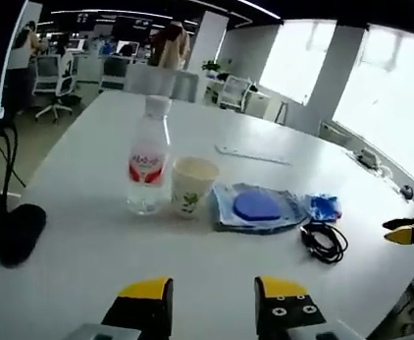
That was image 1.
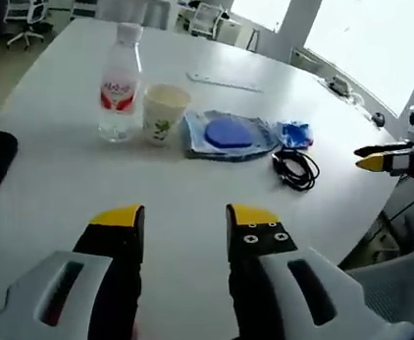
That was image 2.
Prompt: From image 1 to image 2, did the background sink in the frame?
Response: no

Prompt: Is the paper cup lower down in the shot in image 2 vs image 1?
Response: no

